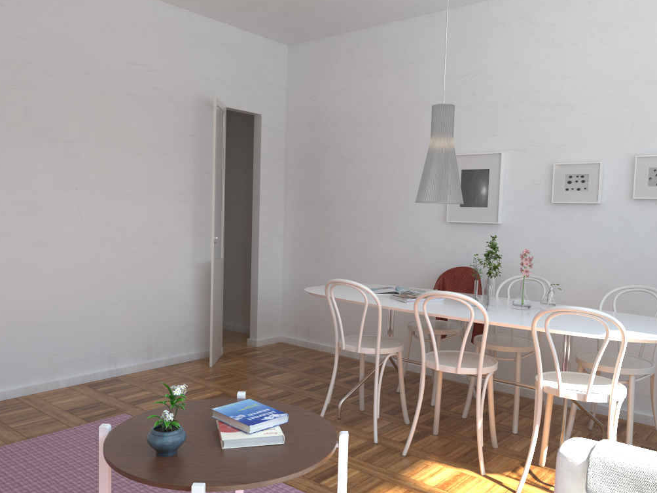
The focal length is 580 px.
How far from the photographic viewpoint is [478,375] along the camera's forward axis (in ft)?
9.70

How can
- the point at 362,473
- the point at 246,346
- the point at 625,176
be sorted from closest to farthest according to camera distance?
1. the point at 362,473
2. the point at 625,176
3. the point at 246,346

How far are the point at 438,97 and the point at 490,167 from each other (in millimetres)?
751

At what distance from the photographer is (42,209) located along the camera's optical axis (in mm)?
3962

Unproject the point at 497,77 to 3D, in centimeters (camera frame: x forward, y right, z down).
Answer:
(432, 125, -125)

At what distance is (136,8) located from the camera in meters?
4.42

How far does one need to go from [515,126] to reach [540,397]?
2.23 m

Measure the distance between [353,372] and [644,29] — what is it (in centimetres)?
318

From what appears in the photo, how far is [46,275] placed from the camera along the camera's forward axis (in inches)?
158

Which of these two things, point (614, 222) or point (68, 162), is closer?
point (614, 222)

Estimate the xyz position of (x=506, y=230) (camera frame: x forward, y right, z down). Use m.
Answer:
(4.29, 1.32, -0.12)

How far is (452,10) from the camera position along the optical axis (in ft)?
14.9

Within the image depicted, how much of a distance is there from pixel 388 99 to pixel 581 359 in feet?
8.85

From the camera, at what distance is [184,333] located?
4.92m

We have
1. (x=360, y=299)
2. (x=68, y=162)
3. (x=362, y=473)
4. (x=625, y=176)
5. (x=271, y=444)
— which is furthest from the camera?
(x=68, y=162)

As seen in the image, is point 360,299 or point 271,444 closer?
point 271,444

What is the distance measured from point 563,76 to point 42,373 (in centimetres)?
414

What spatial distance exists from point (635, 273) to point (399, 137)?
6.87ft

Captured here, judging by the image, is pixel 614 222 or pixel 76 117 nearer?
pixel 614 222

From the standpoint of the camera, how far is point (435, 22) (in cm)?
463

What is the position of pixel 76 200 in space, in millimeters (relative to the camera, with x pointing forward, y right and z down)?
(4139, -1794, -330)

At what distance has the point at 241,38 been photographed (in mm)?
5217

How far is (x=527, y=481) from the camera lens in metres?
2.83
